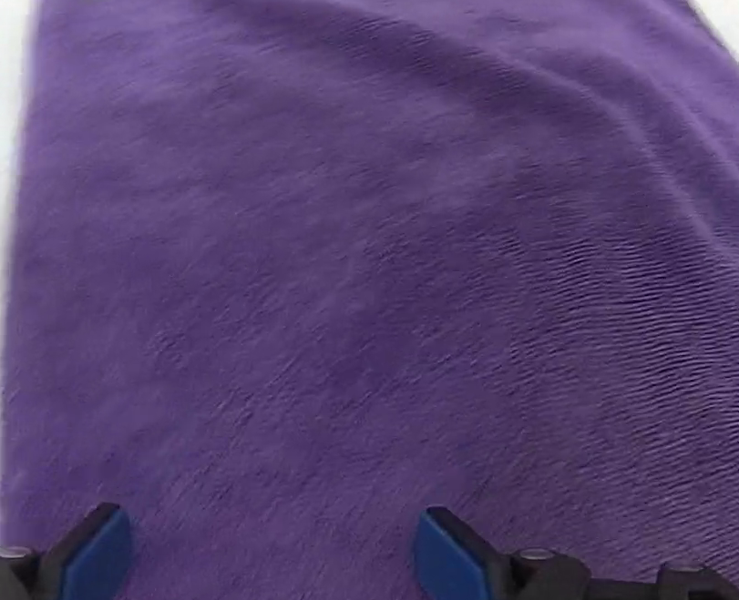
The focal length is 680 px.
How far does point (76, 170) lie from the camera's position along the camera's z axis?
0.656 feet

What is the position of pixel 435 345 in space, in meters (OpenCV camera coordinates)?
(0.018, 0.012, 0.183)

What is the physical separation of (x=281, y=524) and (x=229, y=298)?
0.063 metres

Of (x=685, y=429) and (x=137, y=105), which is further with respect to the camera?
(x=137, y=105)

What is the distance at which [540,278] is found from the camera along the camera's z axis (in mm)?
199

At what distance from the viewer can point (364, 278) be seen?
191 millimetres

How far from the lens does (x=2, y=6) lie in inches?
9.94

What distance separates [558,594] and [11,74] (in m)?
0.250

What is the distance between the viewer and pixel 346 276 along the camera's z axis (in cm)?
19.0

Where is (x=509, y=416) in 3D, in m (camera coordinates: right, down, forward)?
(0.037, 0.030, 0.175)

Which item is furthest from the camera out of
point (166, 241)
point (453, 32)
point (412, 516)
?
point (453, 32)

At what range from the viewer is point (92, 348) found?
16.9cm

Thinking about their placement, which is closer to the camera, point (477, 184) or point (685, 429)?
point (685, 429)

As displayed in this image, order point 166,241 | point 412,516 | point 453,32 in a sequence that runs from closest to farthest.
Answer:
point 412,516 → point 166,241 → point 453,32

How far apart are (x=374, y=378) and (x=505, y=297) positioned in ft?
0.154

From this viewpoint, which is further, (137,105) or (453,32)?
(453,32)

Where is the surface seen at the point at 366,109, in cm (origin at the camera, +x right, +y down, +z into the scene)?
(0.0, -6.4, 22.7)

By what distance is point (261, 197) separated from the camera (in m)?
0.202

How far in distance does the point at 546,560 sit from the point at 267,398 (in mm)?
88

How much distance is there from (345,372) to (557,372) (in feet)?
0.192

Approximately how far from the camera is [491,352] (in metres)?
0.184

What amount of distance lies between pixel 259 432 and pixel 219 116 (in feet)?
0.361

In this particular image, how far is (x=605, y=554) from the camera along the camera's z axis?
6.24 inches
